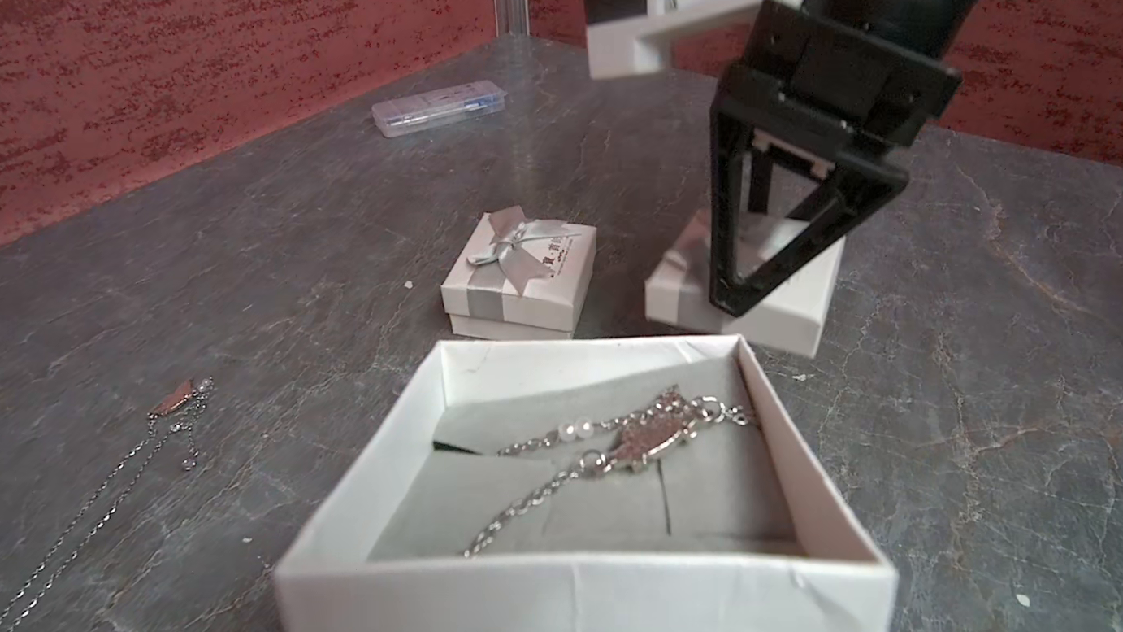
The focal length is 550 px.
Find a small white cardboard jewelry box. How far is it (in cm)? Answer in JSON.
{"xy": [644, 627], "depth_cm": 6.2}
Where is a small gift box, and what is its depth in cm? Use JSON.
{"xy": [514, 288], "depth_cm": 30.1}
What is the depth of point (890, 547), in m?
0.234
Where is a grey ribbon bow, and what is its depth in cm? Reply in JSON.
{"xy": [514, 227], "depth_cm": 33.3}
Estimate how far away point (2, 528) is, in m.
0.240
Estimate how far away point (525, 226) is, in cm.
33.5
